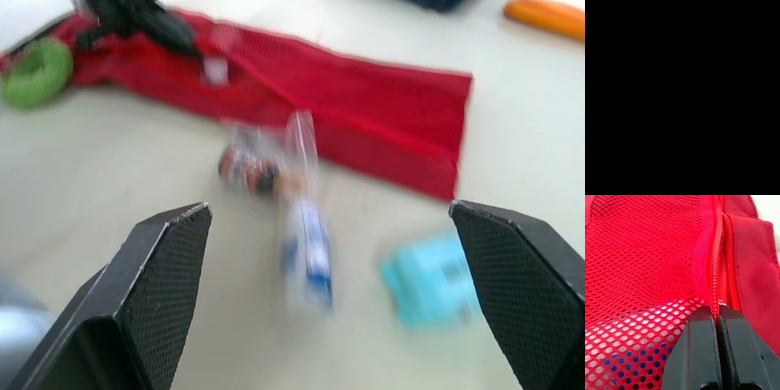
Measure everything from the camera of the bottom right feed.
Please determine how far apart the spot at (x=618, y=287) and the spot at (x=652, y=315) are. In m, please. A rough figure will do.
0.03
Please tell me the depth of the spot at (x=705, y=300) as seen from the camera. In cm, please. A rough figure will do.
10
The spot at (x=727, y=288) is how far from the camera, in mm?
120
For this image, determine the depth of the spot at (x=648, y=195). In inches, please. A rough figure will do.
7
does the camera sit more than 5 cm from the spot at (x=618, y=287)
yes
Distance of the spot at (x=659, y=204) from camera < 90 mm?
no
